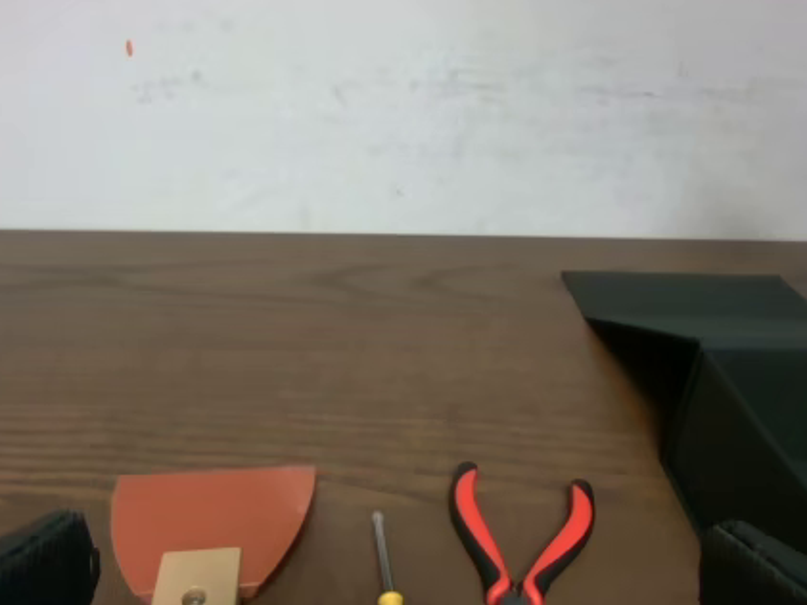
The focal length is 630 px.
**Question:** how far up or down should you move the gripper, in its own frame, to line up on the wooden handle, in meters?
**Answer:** Down by 0.143 m

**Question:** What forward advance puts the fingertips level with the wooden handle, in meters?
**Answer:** 0.110 m

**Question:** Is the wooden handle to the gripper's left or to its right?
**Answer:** Left

